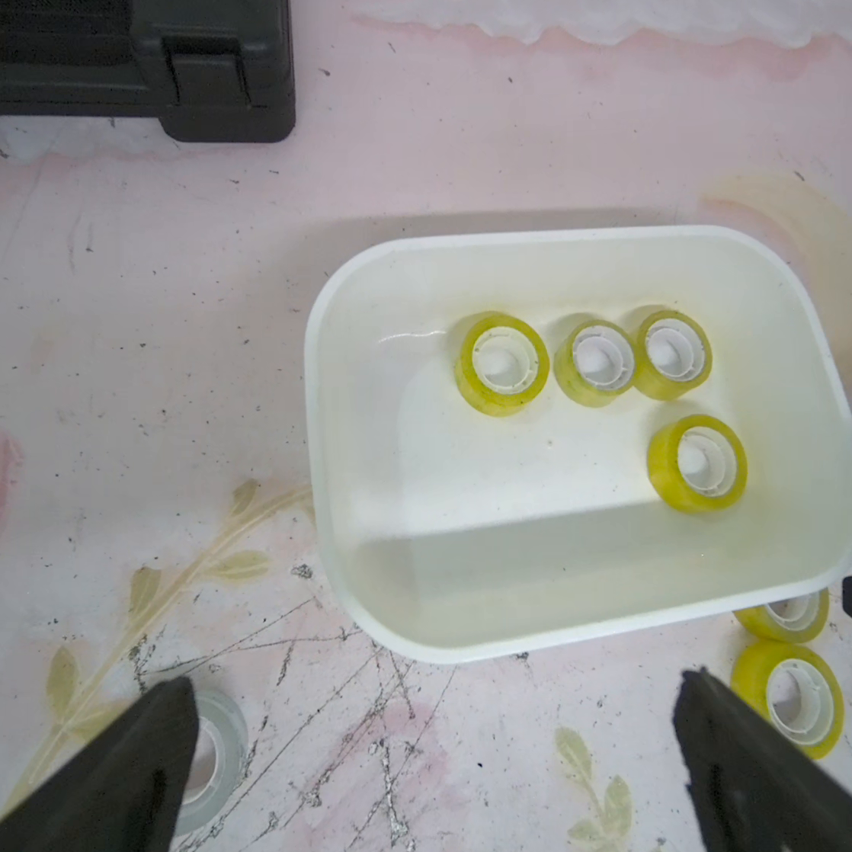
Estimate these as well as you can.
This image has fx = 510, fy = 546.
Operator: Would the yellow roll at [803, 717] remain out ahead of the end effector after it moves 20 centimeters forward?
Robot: nope
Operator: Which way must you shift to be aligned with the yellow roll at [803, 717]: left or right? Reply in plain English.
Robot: From the hand's current position, the yellow roll at [803, 717] is to the right.
